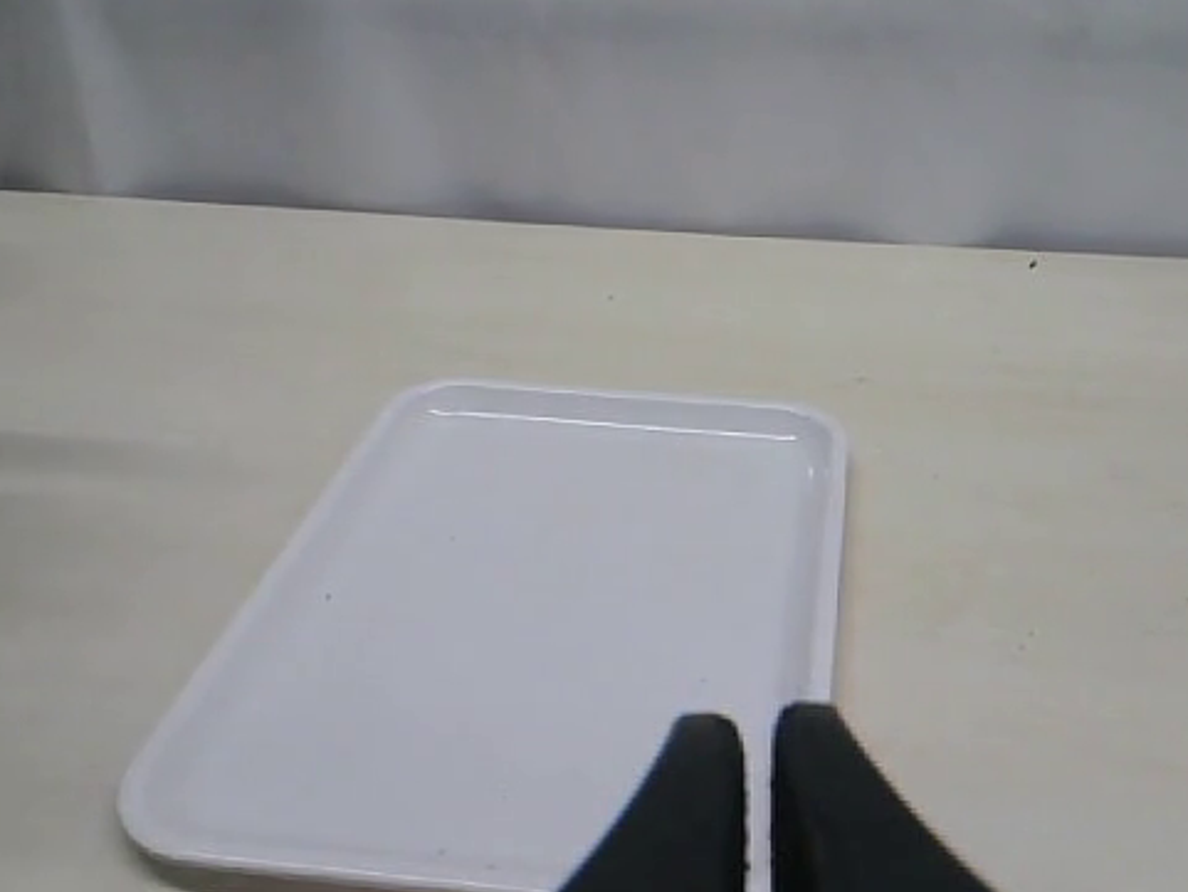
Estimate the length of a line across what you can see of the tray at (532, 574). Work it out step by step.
Real size ≈ 19.9 cm
Opposite edges: (238, 615), (831, 671)
Size in pixels = √((831 − 238)² + (671 − 615)²) = 596 px
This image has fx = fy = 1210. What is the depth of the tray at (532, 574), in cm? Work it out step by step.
Depth = focal length × real size ÷ size in pixels = 1210 × 19.9 ÷ 596 = 40.4 cm
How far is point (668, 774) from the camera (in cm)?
9.9
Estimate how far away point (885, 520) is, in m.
0.479
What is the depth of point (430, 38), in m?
0.683
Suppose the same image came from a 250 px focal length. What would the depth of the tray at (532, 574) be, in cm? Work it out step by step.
Depth = focal length × real size ÷ size in pixels = 250 × 19.9 ÷ 596 = 8.3 cm
